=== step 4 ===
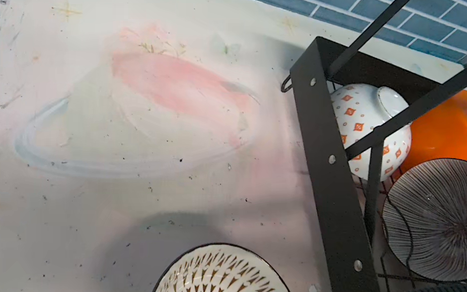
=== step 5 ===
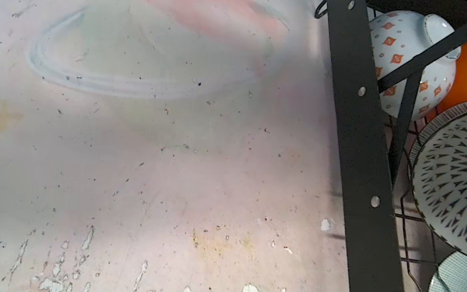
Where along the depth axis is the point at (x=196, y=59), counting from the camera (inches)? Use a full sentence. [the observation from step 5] The point at (x=196, y=59) is at a depth of 12.9 in.
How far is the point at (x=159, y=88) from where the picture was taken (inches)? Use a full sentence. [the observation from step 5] Looking through the camera, the point at (x=159, y=88) is about 11.8 in away.
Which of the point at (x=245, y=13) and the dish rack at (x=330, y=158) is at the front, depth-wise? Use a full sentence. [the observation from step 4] Comparing the point at (x=245, y=13) with the dish rack at (x=330, y=158), the nearer to the camera is the dish rack at (x=330, y=158).
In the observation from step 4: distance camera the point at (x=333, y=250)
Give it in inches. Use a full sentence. From the lens, the point at (x=333, y=250) is about 12.3 in away.
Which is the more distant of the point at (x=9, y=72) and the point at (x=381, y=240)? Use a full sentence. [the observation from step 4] Of the pair the point at (x=9, y=72) and the point at (x=381, y=240), the one farther out is the point at (x=381, y=240).
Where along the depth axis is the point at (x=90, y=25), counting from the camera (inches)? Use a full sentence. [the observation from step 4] The camera is separated from the point at (x=90, y=25) by 14.1 in.
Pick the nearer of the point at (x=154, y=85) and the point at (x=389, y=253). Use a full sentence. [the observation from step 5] In the comparison between the point at (x=154, y=85) and the point at (x=389, y=253), the closer to the camera is the point at (x=389, y=253).
